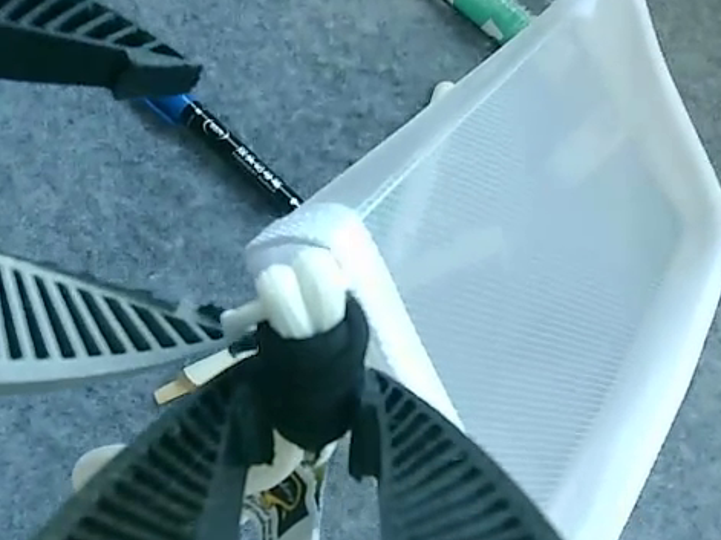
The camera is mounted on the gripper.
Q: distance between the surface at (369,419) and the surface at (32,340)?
Estimated: 52 millimeters.

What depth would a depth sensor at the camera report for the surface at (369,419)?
About 111 millimeters.

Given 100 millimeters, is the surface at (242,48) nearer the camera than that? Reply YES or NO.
NO

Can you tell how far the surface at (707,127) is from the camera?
Its depth is about 323 millimeters.

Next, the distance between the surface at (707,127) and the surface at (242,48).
About 217 millimeters apart.

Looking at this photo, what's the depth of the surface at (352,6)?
315 millimeters or so.

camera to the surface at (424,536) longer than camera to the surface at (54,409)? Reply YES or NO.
NO

